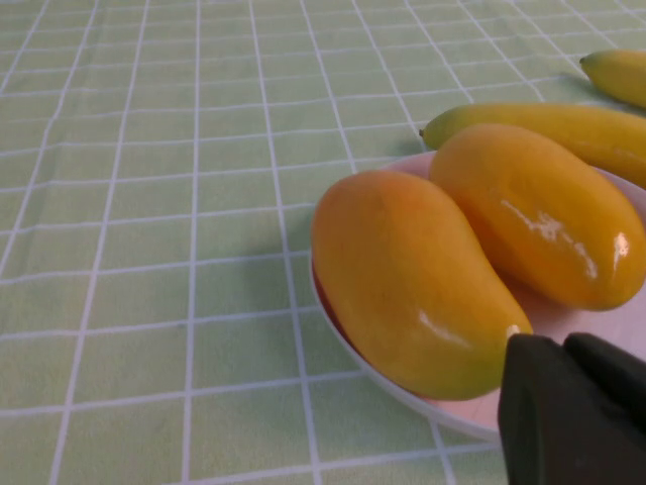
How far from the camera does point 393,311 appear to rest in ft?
0.690

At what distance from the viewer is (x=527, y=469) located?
0.220 ft

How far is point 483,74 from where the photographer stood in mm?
457

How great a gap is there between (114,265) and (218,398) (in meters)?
0.102

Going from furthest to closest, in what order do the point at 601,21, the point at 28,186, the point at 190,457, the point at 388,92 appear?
the point at 601,21 → the point at 388,92 → the point at 28,186 → the point at 190,457

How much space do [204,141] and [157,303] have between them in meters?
0.143

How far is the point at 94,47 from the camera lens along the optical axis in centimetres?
50.6

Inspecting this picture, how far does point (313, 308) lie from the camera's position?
0.286 meters

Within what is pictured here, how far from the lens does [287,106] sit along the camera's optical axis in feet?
1.404

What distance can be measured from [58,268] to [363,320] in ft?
0.569

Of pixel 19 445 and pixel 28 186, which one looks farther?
pixel 28 186

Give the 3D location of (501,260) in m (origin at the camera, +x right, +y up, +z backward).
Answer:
(0.078, -0.004, -0.262)

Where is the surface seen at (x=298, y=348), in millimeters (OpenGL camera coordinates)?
(-9, -43, -269)

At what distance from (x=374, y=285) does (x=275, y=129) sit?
215 mm

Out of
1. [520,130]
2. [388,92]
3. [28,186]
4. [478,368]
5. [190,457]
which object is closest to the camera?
[478,368]

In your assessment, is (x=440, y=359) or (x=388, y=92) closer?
(x=440, y=359)

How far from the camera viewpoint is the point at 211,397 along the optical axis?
25.1 cm

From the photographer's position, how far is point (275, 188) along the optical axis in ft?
1.175

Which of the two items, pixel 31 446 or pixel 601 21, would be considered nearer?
pixel 31 446

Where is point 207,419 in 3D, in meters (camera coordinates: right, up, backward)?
(-0.044, -0.067, -0.244)

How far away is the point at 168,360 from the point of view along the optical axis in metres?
0.266

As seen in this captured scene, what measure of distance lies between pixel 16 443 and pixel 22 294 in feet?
0.275

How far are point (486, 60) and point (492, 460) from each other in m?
0.341
